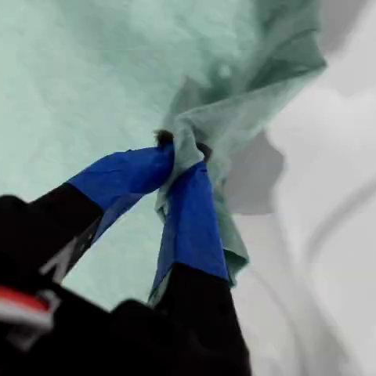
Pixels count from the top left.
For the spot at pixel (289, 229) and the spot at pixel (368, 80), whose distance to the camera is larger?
The spot at pixel (289, 229).
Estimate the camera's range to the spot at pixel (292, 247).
~228 millimeters.
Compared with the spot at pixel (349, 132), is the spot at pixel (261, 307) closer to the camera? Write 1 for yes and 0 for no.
0
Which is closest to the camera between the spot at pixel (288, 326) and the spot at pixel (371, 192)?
The spot at pixel (371, 192).
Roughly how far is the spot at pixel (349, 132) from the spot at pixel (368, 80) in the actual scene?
~26 millimeters.
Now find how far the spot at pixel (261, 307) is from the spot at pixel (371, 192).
~99 millimeters.
